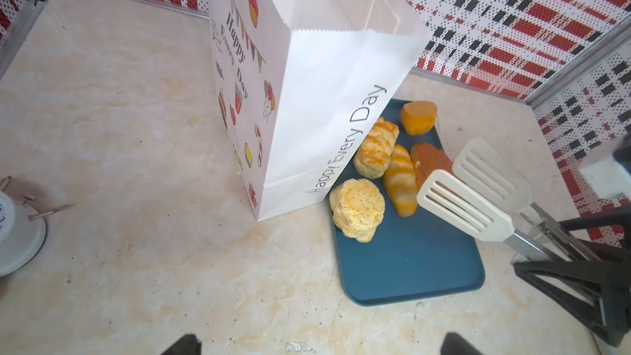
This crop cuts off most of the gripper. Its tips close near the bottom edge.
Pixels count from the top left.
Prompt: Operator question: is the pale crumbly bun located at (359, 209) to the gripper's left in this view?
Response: No.

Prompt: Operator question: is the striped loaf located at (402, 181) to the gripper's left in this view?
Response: No.

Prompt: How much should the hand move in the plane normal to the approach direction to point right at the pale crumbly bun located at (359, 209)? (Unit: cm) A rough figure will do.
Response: It's 6 centimetres right and 8 centimetres down.

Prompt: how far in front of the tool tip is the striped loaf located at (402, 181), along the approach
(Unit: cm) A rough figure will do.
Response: 33 centimetres.

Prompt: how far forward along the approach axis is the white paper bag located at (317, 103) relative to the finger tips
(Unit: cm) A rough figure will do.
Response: Approx. 14 centimetres.

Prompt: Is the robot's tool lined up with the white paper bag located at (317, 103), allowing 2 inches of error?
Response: No.

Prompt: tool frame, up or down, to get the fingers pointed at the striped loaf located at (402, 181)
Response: Move the gripper down.

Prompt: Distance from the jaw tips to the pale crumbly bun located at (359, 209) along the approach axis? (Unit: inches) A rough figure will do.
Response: Estimated 10 inches.

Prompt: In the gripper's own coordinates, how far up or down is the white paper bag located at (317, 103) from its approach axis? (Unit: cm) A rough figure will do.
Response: The gripper should go 7 centimetres up.

